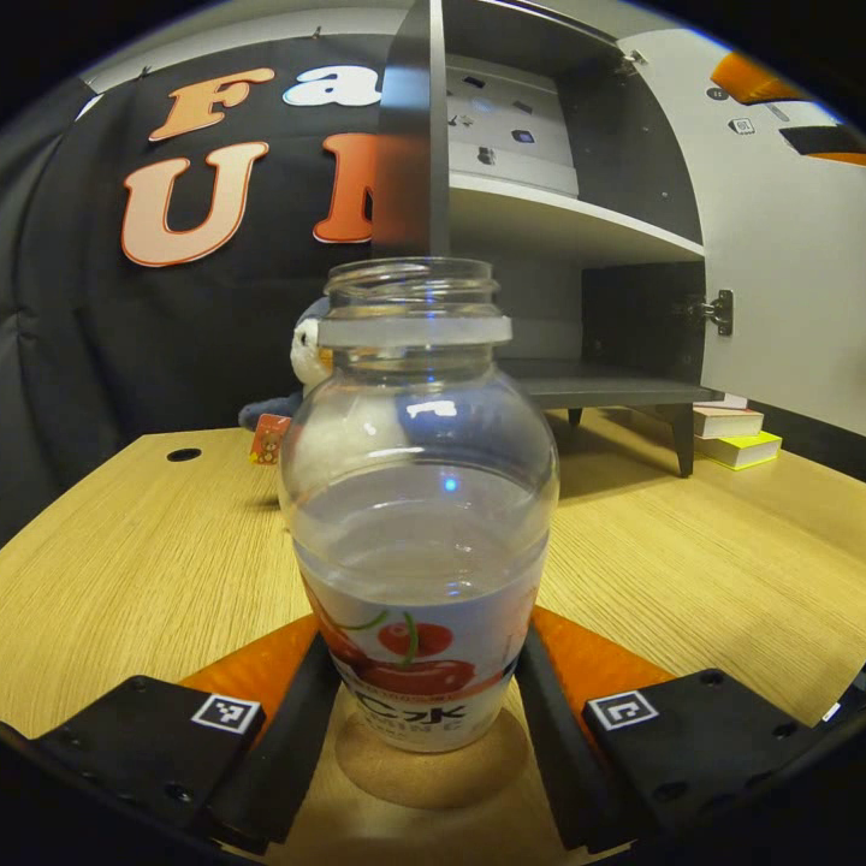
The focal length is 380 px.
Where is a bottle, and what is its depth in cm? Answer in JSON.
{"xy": [420, 505], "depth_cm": 7.5}
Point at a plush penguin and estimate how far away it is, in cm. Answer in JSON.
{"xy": [304, 361], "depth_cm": 29.6}
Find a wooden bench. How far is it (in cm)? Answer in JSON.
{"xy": [160, 565], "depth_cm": 25.1}
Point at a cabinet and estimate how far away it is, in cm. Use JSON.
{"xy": [617, 259], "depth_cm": 41.8}
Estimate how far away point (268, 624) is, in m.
0.21
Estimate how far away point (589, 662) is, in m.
0.09
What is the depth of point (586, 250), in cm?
40.5
